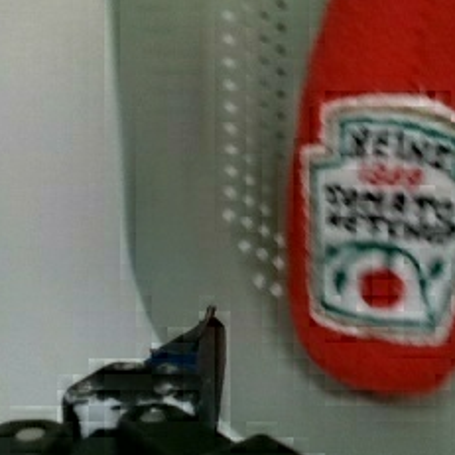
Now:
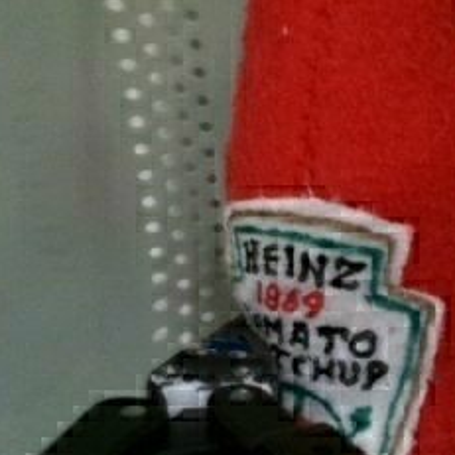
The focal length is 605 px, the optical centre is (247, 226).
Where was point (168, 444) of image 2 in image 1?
on the gripper
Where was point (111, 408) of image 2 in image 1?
on the gripper
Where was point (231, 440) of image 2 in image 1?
on the gripper
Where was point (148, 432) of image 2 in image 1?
on the gripper
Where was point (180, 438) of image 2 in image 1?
on the gripper
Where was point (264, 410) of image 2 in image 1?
on the gripper
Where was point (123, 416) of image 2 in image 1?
on the gripper
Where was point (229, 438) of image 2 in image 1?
on the gripper
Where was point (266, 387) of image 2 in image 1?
on the gripper
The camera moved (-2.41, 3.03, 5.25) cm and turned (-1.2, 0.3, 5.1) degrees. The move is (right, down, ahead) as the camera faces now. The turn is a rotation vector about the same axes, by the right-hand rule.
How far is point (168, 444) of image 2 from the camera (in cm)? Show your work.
Match in image 1: it moves with the camera, so can't triangulate
Depth ≈ 10.4 cm
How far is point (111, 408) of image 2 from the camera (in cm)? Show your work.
Match in image 1: it moves with the camera, so can't triangulate
Depth ≈ 10.5 cm
